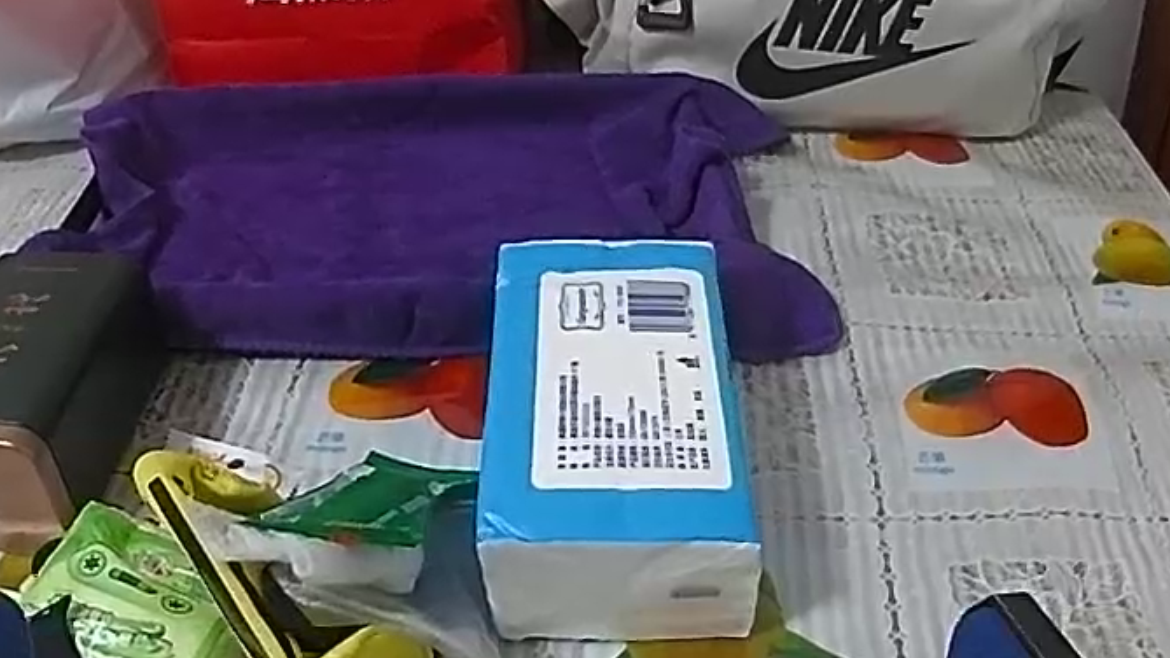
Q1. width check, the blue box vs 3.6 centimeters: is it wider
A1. yes

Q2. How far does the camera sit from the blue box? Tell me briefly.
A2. About 32.2 centimeters.

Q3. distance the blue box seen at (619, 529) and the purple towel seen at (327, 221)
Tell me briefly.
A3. Just about 29.9 centimeters.

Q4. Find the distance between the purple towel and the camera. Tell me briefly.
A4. Around 57.0 centimeters.

